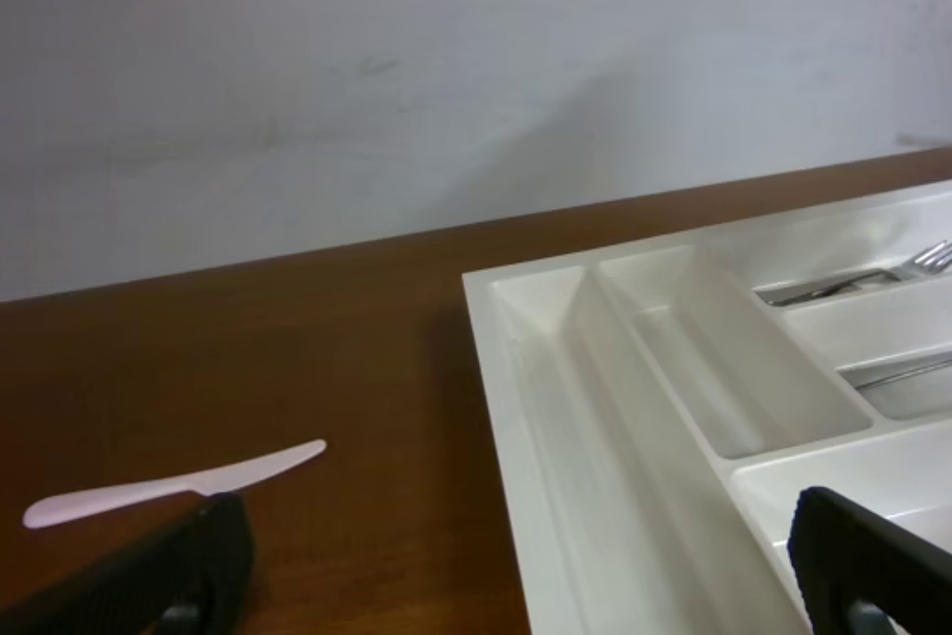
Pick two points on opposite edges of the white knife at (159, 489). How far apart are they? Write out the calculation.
Physical span ≈ 16.9 cm
Opposite edges: (22, 519), (310, 457)
Span in the image = √((310 − 22)² + (519 − 457)²) = 295 px
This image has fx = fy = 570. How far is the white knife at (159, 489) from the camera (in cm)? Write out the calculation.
Distance = focal length × physical span / span in the image = 570 × 16.9 / 295 = 32.7 cm
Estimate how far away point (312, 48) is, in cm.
52.1
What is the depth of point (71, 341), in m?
0.514
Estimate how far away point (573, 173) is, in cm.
61.1
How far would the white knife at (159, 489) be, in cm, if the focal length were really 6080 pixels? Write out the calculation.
Distance = focal length × physical span / span in the image = 6080 × 16.9 / 295 = 348.3 cm
